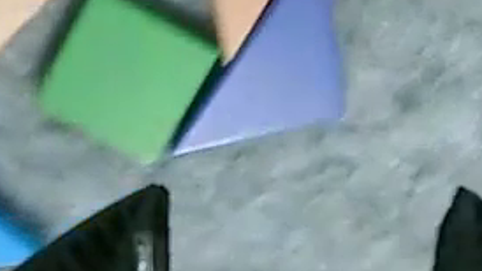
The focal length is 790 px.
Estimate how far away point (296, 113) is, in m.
0.21
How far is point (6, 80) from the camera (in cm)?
21.1
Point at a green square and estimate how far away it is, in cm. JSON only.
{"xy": [125, 74], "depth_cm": 20.3}
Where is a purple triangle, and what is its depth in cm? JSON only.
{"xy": [282, 83], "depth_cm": 20.6}
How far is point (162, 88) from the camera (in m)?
0.20
